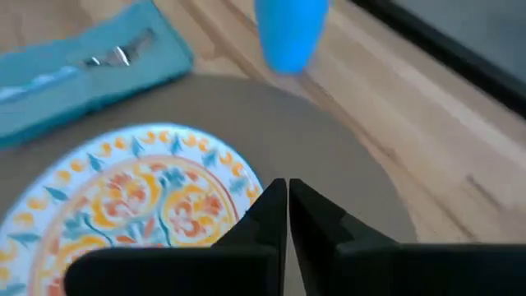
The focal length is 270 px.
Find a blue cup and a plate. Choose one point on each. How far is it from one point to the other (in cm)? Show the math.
Blue cup: at (291, 19), depth: about 23.7 cm
Plate: at (156, 187), depth: about 22.1 cm
Offset in the image plane: about 18.8 cm
Depth offset = 23.7 - 22.1 = 1.6 cm
Total distance = sqrt(offset in the image plane^2 + depth offset^2) = sqrt(18.8^2 + 1.6^2) = 18.9 cm
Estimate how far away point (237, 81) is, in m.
0.295
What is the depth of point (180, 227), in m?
0.205
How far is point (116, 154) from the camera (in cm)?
23.2
